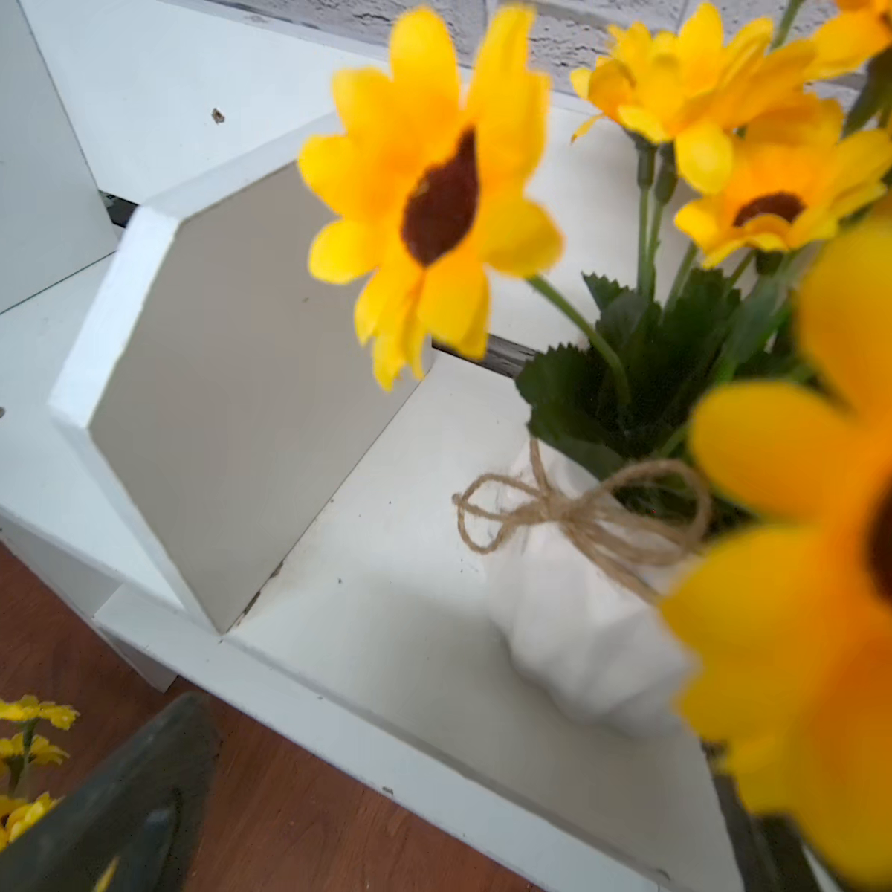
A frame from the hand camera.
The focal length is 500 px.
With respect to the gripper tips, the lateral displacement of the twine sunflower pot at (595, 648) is 1.2 inches right.
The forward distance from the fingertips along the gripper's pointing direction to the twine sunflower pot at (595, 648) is 1.0 inches.
